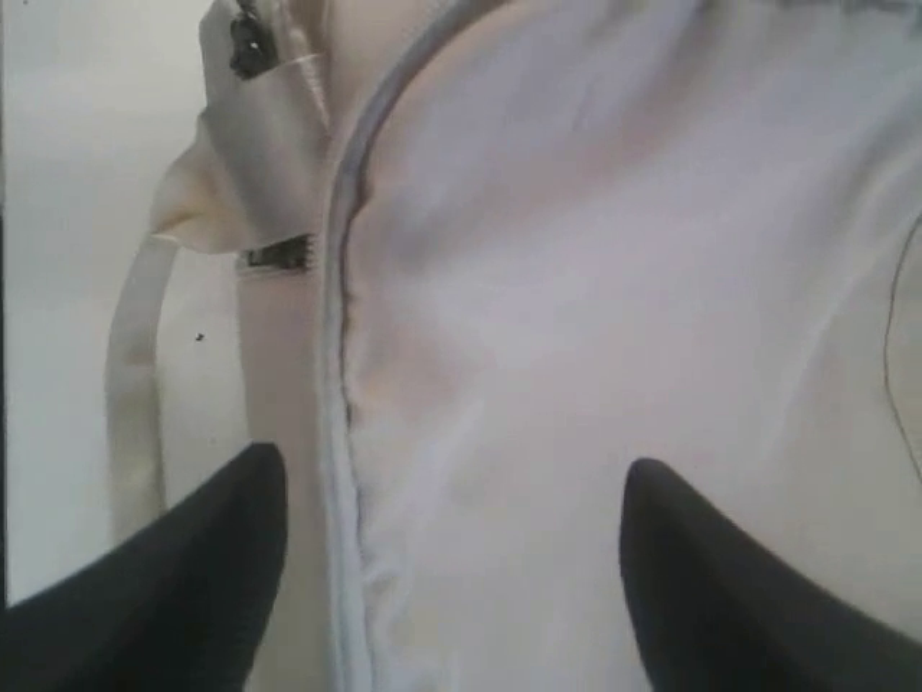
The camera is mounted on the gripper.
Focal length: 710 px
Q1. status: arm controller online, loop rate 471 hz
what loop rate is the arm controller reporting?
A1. 471 hz

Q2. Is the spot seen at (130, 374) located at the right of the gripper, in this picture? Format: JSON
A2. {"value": false}

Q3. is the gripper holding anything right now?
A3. no, the two dark fingers are apart with nothing gripped between them.

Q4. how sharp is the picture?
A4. it's fairly soft and a bit hazy, with the dark fingers at the bottom clearly blurred.

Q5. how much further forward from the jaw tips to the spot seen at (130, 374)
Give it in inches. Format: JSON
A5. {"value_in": 6.7}

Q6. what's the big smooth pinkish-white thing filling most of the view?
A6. it looks like a piece of pale, slightly shiny fabric with a raised edge running along it.

